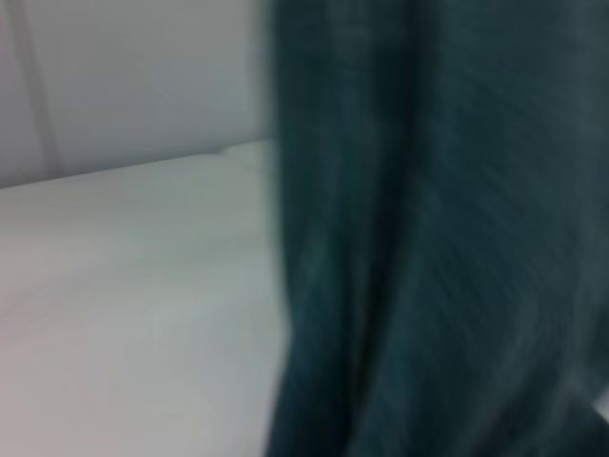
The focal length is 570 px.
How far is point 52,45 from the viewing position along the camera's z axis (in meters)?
0.562

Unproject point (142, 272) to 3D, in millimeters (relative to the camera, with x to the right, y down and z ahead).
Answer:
(-123, 31, 421)

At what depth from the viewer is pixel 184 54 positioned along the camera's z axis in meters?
0.642

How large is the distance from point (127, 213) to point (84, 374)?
244 mm

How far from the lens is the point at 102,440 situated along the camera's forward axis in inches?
10.47

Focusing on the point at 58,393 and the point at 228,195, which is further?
the point at 228,195

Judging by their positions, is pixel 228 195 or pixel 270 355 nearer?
pixel 270 355

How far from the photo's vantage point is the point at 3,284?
406 mm

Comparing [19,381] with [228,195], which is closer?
[19,381]

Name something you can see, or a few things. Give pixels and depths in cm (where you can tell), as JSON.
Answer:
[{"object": "table", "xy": [125, 314], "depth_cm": 36.7}, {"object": "hanging denim", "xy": [438, 238]}]

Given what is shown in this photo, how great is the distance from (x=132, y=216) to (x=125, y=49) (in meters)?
0.194

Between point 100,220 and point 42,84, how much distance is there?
16.4 centimetres

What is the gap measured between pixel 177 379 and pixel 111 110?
400 millimetres

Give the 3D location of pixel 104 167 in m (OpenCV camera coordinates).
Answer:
(-0.227, -0.070, 0.639)

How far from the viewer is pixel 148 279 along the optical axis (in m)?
0.411

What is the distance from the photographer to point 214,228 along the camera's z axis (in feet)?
1.642

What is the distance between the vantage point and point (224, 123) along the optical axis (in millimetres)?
702

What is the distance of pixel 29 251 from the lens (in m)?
0.455
